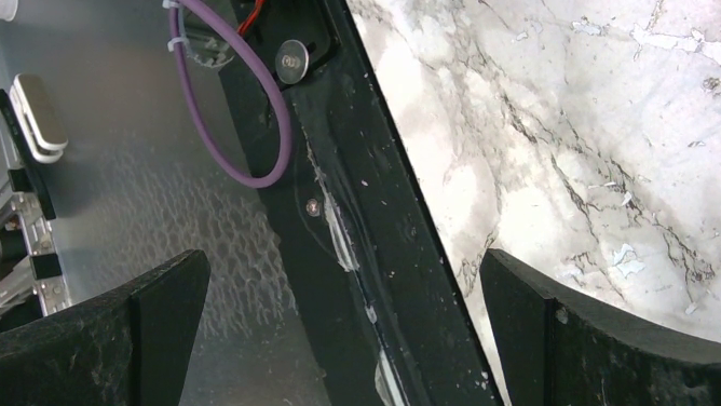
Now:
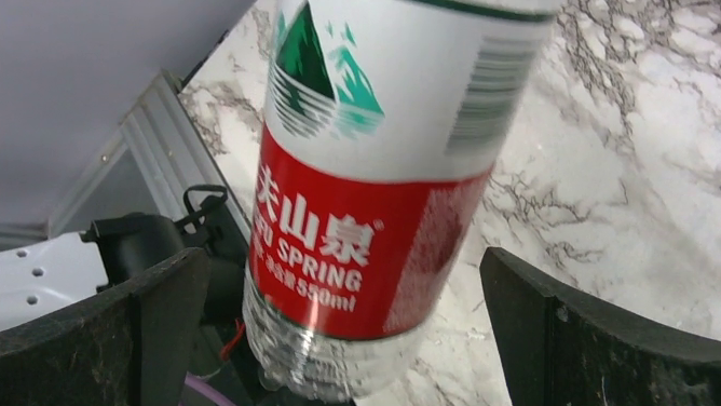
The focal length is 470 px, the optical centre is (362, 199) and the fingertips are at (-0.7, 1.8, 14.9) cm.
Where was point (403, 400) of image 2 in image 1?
[452, 111]
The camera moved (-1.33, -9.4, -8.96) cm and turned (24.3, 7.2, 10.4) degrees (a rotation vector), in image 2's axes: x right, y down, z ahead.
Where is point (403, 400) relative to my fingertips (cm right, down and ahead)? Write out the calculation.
In image 1: (452, 111)
Lens distortion: small
With the camera's turn undone = (452, 111) rotated by (-24.3, -7.2, -10.4) degrees = (393, 303)
Disparity in y = 303 - 400 = -97 px
Pixels from centre = 303 - 199 = 104 px
Depth = (focal length * move down - pixels from centre * move ahead) / disparity = (470 * (-9.4) - 104 * (-8.96)) / (-97) = (-4418 - (-931.84)) / (-97) = -3486.16 / (-97) = 35.9 cm
Right of the camera = (x - centre x) * depth / focal length = (403 - 362) * 35.9 / 470 = 3.1 cm
Down from the camera = (y - centre y) * depth / focal length = (400 - 199) * 35.9 / 470 = 15.4 cm
Offset = (right, down, depth) - fingertips = (3.1, 15.4, 35.9) - (-0.7, 1.8, 14.9) = (3.8, 13.6, 21.0) cm
Is that point where the fingertips would close? no
